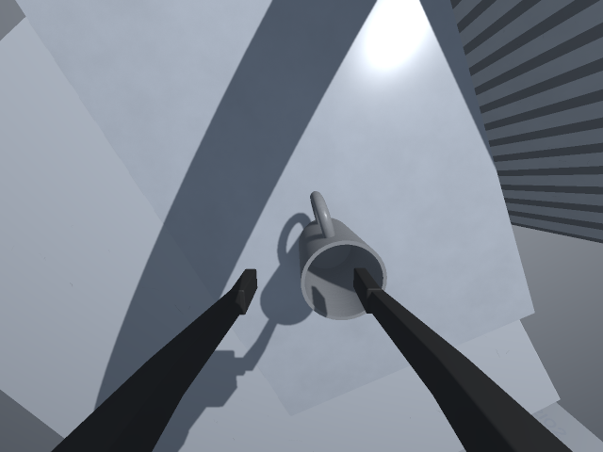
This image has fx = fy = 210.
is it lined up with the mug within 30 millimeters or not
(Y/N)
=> N.
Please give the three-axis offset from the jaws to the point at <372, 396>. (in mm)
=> Right by 102 millimeters, down by 247 millimeters and forward by 126 millimeters.
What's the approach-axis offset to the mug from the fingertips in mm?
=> 113 millimeters.
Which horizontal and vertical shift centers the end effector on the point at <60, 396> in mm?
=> Left by 343 millimeters and down by 230 millimeters.
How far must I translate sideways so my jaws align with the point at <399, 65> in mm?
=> Right by 98 millimeters.
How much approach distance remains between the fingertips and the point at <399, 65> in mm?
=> 113 millimeters.
